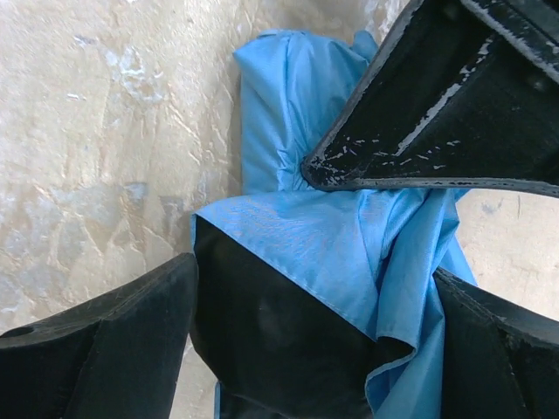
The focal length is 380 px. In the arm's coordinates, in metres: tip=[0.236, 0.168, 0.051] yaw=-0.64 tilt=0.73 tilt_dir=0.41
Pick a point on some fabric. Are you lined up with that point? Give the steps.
Fabric: pixel (360, 243)
Going straight down, the gripper lands at: (299, 281)
Error right in the image ≈ 0.011 m
Error up in the image ≈ 0.021 m
Image right, in the arm's axes = (cos(yaw), sin(yaw)) = (cos(-0.64), sin(-0.64)) = (0.802, -0.597)
Image up, in the arm's axes = (-sin(yaw), cos(yaw)) = (0.597, 0.802)
Move = error right × image right + error up × image up = 0.011 × (0.802, -0.597) + 0.021 × (0.597, 0.802) = (0.021, 0.010) m
New position = tip + move = (0.236, 0.168) + (0.021, 0.010) = (0.257, 0.178) m
Distance to move = √(0.021² + 0.010²) = 0.023 m
Lined up (within 0.02 m)? 0.023 ≥ 0.02, so no
